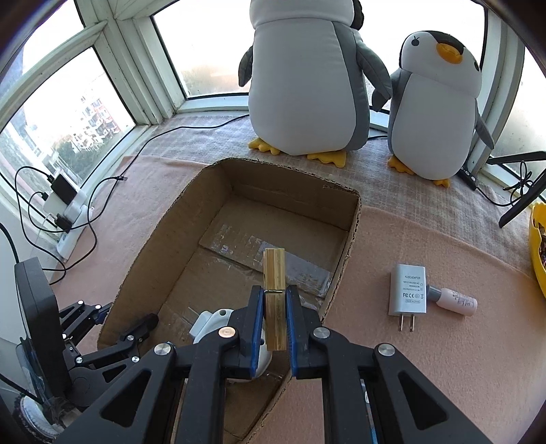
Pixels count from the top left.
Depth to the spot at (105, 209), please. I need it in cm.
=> 32.4 centimetres.
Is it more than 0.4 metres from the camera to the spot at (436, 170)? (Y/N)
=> N.
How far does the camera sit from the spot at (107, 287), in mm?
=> Depth: 239 millimetres.
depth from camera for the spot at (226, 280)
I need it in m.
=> Looks like 0.213 metres.
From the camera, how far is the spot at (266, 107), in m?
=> Around 0.240 metres.
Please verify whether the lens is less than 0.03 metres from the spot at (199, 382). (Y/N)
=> N.
